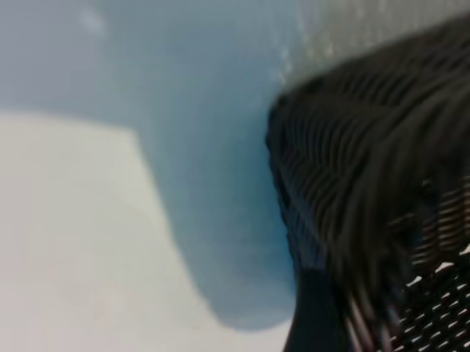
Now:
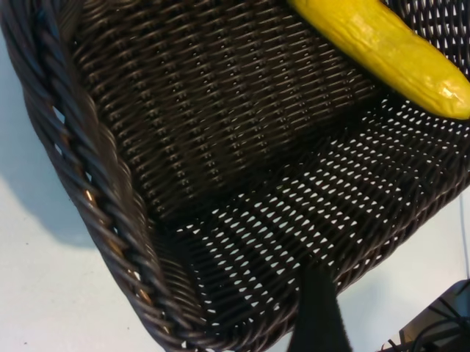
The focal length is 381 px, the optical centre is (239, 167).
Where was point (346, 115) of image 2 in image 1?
out of view
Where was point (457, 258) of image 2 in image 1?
out of view
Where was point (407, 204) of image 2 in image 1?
out of view
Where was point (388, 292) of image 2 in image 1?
out of view
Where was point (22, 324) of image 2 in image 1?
out of view
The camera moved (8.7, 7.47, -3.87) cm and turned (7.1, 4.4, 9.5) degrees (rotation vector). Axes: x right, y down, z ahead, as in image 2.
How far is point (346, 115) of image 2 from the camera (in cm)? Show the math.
Same point in image 1: out of view, so can't triangulate
Estimated depth: about 29.3 cm
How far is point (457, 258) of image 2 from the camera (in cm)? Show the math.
Same point in image 1: out of view, so can't triangulate
Estimated depth: about 47.6 cm
